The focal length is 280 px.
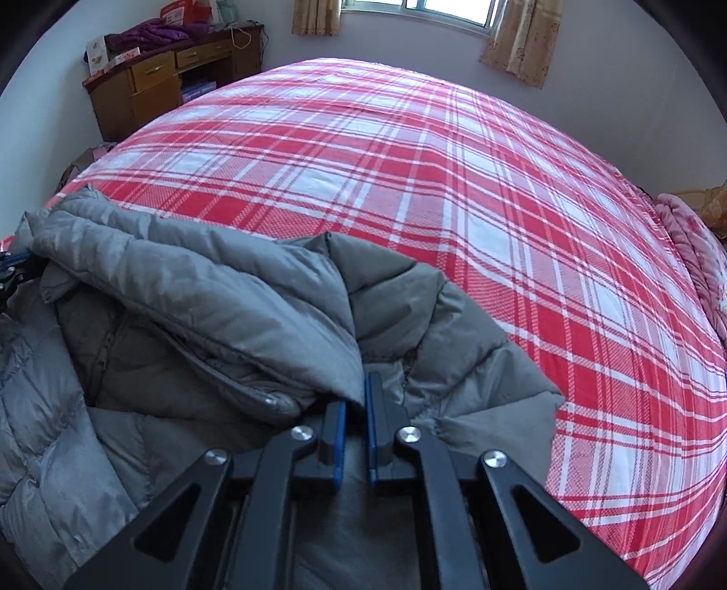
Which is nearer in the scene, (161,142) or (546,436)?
(546,436)

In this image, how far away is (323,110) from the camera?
1.165 feet

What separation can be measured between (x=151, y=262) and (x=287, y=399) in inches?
3.56

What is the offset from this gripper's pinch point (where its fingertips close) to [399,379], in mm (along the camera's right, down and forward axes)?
(22, -2, 4)

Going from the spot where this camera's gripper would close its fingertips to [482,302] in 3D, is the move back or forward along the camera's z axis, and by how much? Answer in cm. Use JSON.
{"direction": "forward", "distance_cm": 5.2}

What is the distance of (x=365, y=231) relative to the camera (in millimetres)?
207

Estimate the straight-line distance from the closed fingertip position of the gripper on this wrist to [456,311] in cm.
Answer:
6.8

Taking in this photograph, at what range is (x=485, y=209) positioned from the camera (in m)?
0.25

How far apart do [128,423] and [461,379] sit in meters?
0.17

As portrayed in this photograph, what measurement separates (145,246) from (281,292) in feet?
0.26

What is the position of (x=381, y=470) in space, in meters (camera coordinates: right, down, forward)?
(0.008, 0.045, 0.068)

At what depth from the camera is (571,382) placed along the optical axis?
15.8 cm

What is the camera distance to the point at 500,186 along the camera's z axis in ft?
0.94

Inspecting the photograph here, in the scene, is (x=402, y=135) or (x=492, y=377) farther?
(x=402, y=135)

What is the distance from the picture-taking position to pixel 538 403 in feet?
0.34

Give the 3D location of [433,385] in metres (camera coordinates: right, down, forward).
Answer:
(0.039, 0.037, 0.128)

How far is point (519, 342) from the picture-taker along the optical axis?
0.550 ft

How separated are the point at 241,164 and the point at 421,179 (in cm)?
19.1

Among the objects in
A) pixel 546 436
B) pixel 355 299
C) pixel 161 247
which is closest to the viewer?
pixel 546 436

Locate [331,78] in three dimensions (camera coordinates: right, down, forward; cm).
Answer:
(-5.6, -57.8, 51.1)

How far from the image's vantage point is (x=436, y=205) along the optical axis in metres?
0.23

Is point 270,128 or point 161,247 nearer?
point 161,247

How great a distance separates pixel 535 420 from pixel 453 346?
0.187ft

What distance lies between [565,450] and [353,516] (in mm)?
160

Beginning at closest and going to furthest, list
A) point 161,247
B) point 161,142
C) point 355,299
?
point 161,247, point 355,299, point 161,142

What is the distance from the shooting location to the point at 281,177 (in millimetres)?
237

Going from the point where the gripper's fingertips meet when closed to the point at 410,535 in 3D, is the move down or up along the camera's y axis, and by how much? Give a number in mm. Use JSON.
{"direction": "down", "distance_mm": 43}
